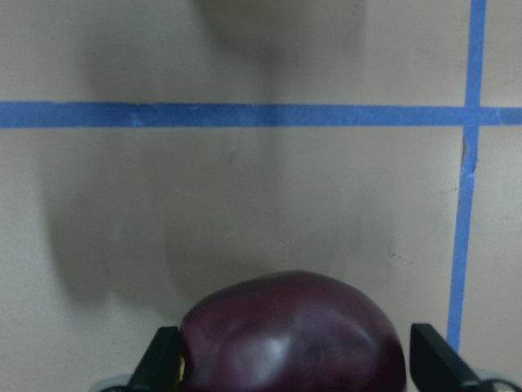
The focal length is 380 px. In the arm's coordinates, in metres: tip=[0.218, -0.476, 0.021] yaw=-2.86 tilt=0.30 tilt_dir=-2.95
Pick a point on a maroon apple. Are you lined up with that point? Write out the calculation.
Maroon apple: at (294, 331)
Going straight down, the gripper lands at: (292, 333)
Offset right in the picture ~ -0.006 m
Offset up in the picture ~ 0.011 m
Picture right, in the arm's axes = (cos(yaw), sin(yaw)) = (cos(-2.86), sin(-2.86)) = (-0.961, -0.278)
Picture up, in the arm's axes = (-sin(yaw), cos(yaw)) = (0.278, -0.961)
Move = offset right * picture right + offset up * picture up = -0.006 * (-0.961, -0.278) + 0.011 * (0.278, -0.961) = (0.009, -0.009) m
Target = tip + move = (0.218, -0.476) + (0.009, -0.009) = (0.227, -0.485) m
Distance to move = sqrt(0.009**2 + (-0.009)**2) = 0.013 m
Lined up (within 0.02 m)? 0.013 < 0.02, so yes
